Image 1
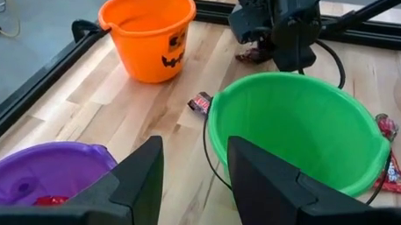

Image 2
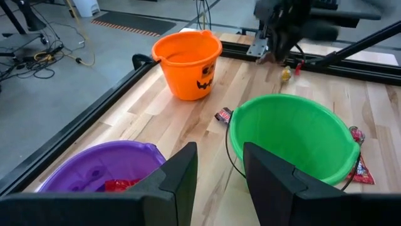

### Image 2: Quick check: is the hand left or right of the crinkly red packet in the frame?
Right.

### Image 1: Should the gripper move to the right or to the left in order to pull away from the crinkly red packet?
Left.

